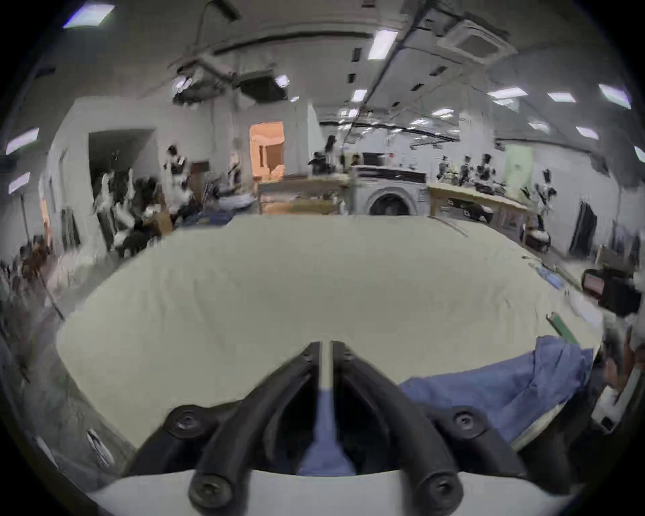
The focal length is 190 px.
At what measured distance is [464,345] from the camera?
276 millimetres

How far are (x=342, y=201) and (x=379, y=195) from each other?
1.444ft

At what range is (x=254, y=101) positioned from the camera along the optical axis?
4602 millimetres

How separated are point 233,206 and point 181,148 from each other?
2.693 meters

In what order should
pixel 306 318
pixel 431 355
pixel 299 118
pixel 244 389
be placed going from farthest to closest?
pixel 299 118, pixel 306 318, pixel 431 355, pixel 244 389

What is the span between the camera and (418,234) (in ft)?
2.590

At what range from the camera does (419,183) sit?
133.6 cm

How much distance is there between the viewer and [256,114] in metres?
4.844

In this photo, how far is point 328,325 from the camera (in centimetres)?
34.3

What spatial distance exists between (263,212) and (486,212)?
4429 mm

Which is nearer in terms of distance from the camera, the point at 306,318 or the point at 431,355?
the point at 431,355

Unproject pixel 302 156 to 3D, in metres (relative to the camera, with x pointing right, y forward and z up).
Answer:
(-0.647, 5.602, 3.290)

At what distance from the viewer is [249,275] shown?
0.487 meters

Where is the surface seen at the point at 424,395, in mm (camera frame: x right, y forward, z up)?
(144, 202, -195)

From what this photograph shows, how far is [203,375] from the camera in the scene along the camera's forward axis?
22.4 cm

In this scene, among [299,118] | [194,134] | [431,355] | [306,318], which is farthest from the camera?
[299,118]

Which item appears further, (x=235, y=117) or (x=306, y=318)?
(x=235, y=117)

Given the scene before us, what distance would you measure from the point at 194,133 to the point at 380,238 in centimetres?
608.1

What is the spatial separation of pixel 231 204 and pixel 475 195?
12.656 feet

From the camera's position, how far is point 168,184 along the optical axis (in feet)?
8.476

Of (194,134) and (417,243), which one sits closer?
(417,243)

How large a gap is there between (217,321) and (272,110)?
6.792 m

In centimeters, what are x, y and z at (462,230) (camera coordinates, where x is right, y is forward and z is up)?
(76.0, 85.7, 15.1)
